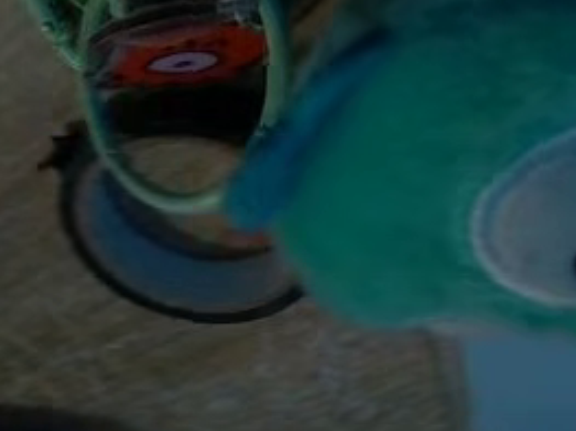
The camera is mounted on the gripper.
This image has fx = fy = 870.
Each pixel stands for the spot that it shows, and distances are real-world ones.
Prompt: dist the spot at pixel [515, 121] to the spot at pixel [14, 425]? Use a full sentence.
Response: The Euclidean distance from the spot at pixel [515, 121] to the spot at pixel [14, 425] measures 7.0 inches.

Prompt: Estimate depth: the spot at pixel [515, 121]. Use a full sentence.
Response: Relative to the camera, the spot at pixel [515, 121] sits at a depth of 3.2 inches.

Prompt: Identify whichever of the spot at pixel [110, 276] and the spot at pixel [231, 22] lies farther from the camera. Use a full sentence.
Response: Seen from the camera, of the spot at pixel [110, 276] and the spot at pixel [231, 22] the further one is the spot at pixel [110, 276].

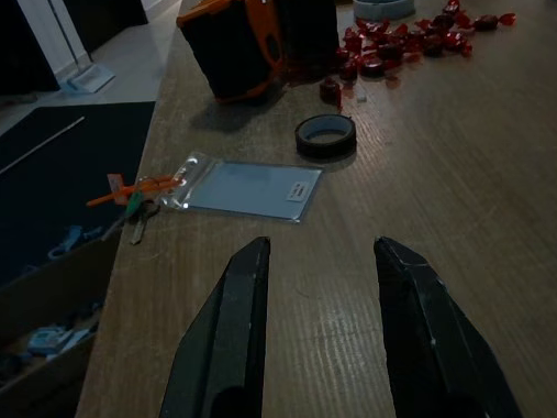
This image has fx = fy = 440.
Prompt: dist the spot at pixel [512, 263] to the spot at pixel [275, 65]? Use a full sentence.
Response: The Euclidean distance from the spot at pixel [512, 263] to the spot at pixel [275, 65] measures 10.9 inches.

Prompt: Estimate depth: the spot at pixel [298, 257]. Use a full sentence.
Response: Relative to the camera, the spot at pixel [298, 257] sits at a depth of 10.2 inches.

Prompt: Identify whichever of the spot at pixel [389, 14] and the spot at pixel [273, 88] lies farther from the camera. Use a full sentence.
Response: Seen from the camera, of the spot at pixel [389, 14] and the spot at pixel [273, 88] the further one is the spot at pixel [389, 14].

